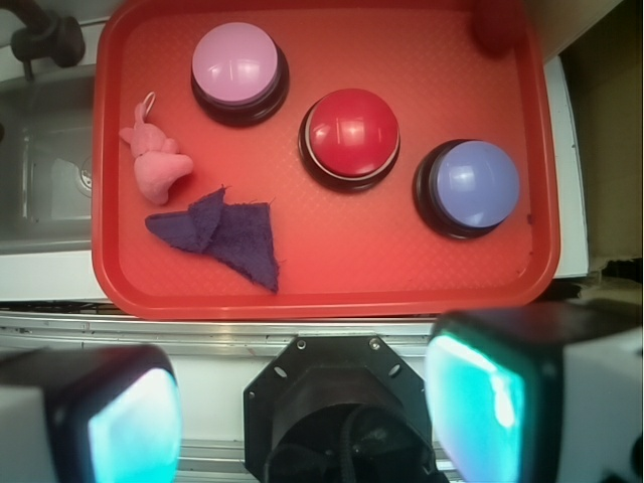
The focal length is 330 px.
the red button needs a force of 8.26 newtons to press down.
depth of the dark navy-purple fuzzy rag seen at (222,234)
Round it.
Somewhere near 11 inches.
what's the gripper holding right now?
nothing
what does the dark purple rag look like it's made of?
fabric
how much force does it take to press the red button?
8.26 newtons
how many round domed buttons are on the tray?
three
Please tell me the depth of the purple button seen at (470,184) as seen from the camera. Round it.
It's 10 inches away.
